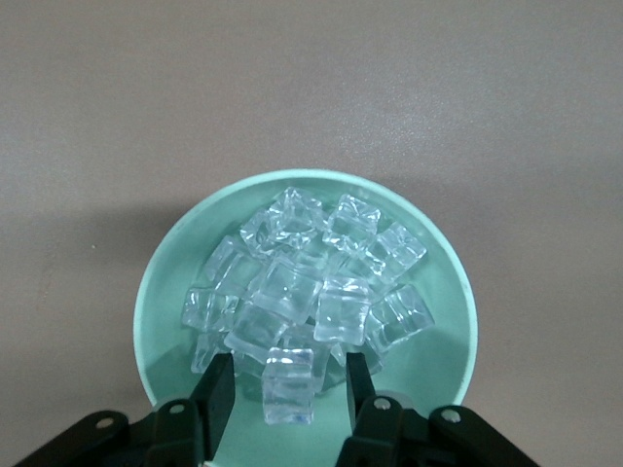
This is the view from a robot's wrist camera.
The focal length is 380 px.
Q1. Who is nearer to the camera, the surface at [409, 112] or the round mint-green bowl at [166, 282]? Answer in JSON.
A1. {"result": "round mint-green bowl at [166, 282]"}

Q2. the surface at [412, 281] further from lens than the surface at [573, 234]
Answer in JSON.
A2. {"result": false}

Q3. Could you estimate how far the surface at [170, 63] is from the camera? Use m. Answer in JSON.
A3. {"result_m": 0.185}

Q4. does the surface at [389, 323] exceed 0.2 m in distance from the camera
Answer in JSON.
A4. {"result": false}

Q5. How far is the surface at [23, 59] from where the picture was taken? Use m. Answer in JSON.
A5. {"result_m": 0.187}

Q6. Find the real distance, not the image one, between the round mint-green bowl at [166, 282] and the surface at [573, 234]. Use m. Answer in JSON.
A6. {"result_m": 0.200}

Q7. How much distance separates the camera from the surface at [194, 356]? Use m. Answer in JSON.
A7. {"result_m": 0.174}

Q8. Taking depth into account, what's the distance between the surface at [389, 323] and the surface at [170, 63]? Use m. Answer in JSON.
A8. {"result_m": 0.164}

